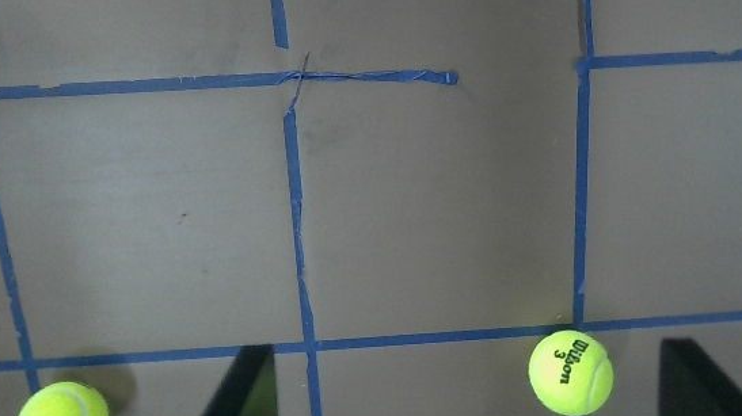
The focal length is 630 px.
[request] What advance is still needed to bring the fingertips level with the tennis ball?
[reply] Around 0.333 metres to go.
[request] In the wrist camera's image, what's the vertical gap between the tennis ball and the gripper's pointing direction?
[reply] Offset is 0.174 metres down.
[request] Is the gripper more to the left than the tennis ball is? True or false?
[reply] true
